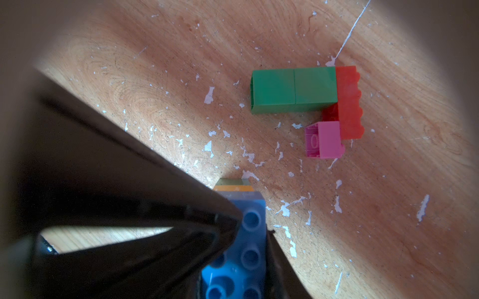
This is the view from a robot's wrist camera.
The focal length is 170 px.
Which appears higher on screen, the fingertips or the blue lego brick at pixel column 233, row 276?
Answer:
The fingertips are higher in the image.
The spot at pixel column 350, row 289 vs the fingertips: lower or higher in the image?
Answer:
The spot at pixel column 350, row 289 is lower in the image.
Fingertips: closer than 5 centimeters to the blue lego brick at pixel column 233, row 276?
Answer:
Yes
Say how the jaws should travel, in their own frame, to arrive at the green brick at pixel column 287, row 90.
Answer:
It's 4.6 centimeters to the right, 6.2 centimeters up and 9.5 centimeters forward in the gripper's frame.
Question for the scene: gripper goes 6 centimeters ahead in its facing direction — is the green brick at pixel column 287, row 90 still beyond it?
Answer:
Yes
